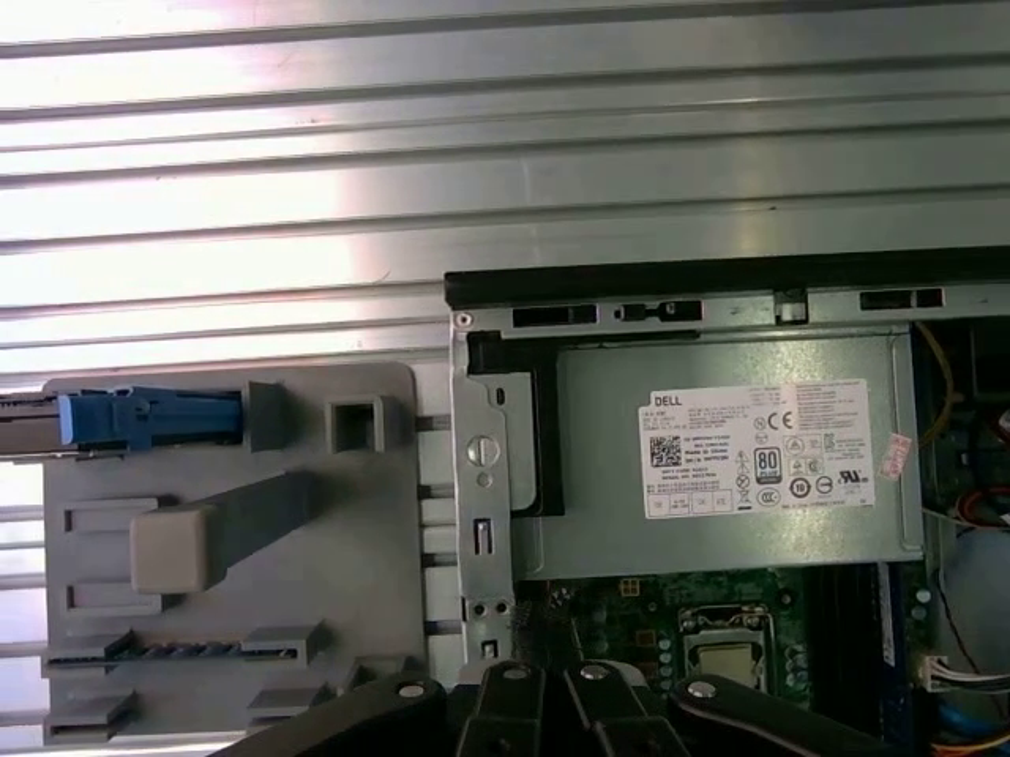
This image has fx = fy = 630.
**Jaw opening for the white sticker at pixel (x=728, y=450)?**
41 mm.

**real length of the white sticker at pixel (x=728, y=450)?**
77 mm.

